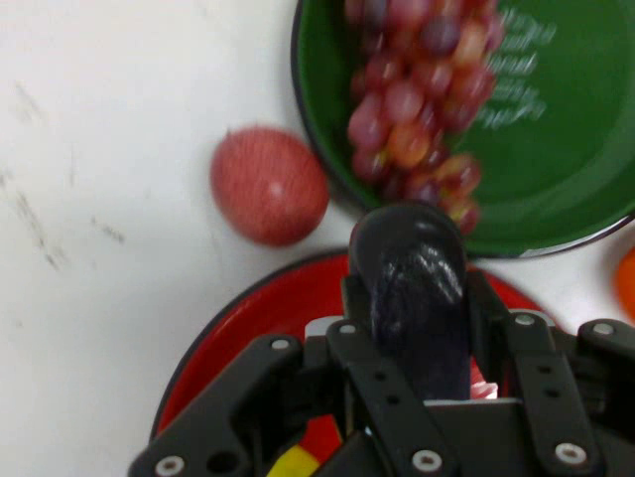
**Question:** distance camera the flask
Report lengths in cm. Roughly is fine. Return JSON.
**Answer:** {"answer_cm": null}

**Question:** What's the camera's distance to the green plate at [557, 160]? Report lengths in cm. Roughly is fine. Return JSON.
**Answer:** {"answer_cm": 33}

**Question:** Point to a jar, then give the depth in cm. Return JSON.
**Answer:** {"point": null, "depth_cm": null}

